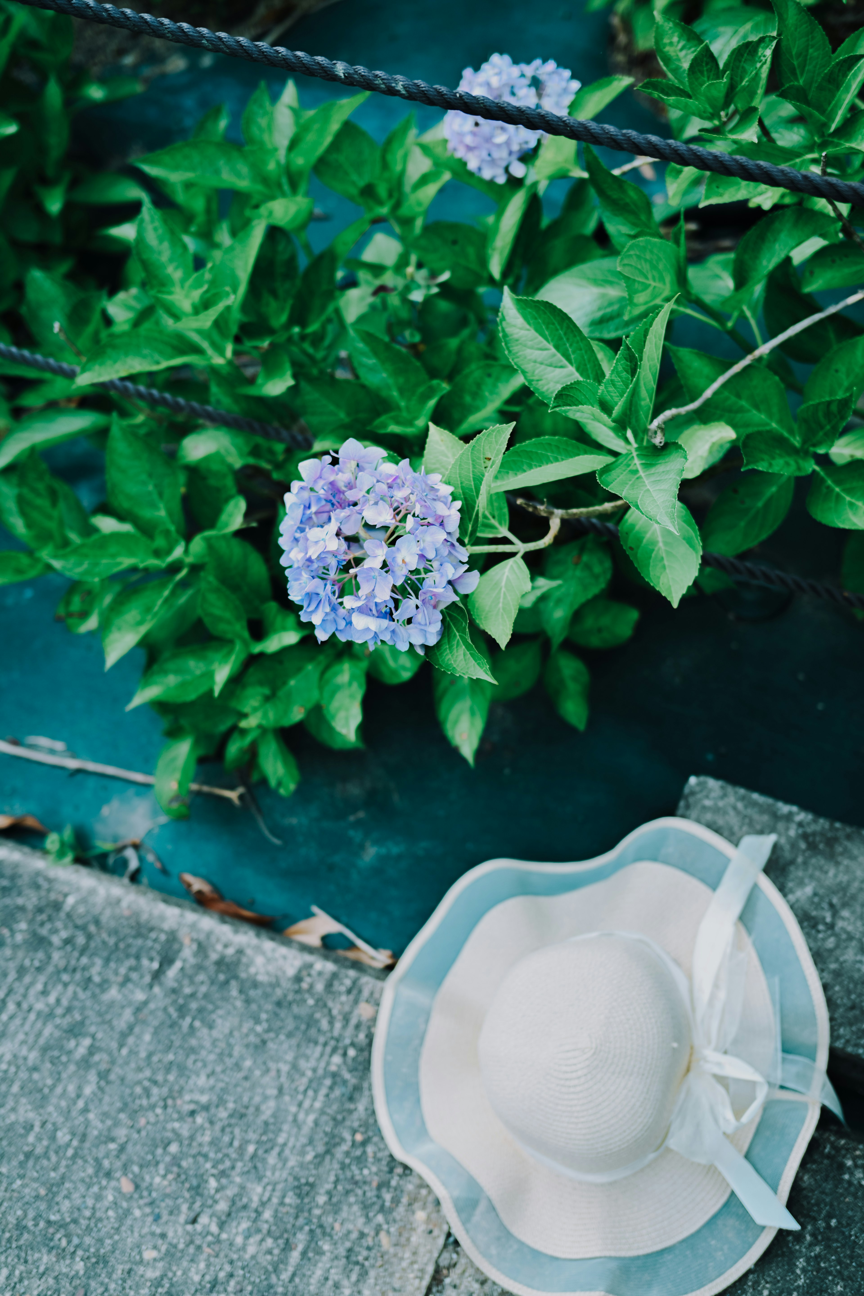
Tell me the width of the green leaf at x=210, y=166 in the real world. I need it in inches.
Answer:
Roughly 1.7 inches.
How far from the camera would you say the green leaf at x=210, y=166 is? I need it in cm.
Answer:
Roughly 107.8 centimetres.
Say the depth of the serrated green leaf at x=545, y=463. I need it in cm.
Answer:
Roughly 83.5 centimetres.
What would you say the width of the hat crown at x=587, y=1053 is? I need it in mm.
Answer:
Roughly 160 millimetres.
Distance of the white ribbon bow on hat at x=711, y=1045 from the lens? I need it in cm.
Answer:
Roughly 95.5 centimetres.
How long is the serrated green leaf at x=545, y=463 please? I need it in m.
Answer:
Roughly 0.079 metres.
